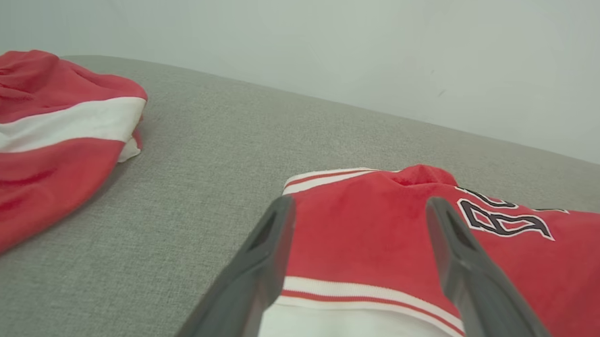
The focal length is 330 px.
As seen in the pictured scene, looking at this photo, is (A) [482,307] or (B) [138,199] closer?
(A) [482,307]

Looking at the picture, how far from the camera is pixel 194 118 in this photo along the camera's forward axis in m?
0.336

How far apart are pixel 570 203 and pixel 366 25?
0.434 m

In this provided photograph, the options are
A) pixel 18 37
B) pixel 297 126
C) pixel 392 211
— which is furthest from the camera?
pixel 18 37

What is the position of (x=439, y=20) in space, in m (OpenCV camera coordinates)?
(0.245, -0.262, 0.563)

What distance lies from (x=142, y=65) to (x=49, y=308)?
0.376 metres

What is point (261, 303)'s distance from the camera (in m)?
0.079

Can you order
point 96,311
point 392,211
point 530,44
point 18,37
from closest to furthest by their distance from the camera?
point 96,311 → point 392,211 → point 530,44 → point 18,37

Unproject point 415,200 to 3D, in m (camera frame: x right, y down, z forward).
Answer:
(0.078, 0.021, 0.210)

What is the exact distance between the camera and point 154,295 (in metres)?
0.182

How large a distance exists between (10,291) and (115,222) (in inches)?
2.37

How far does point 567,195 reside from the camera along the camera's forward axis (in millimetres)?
327

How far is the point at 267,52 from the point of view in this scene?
0.628m

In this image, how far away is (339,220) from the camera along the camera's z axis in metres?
0.206

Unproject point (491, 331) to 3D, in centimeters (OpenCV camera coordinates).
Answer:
(3.9, 3.3, 5.8)

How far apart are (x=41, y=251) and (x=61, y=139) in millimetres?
72

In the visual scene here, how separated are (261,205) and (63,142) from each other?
0.427ft

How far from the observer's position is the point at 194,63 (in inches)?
25.72

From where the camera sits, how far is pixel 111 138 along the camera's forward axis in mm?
239

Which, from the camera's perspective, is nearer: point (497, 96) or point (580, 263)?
point (580, 263)

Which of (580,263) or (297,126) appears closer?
(580,263)

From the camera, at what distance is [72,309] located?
6.82 inches

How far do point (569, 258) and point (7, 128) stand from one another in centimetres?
36.9
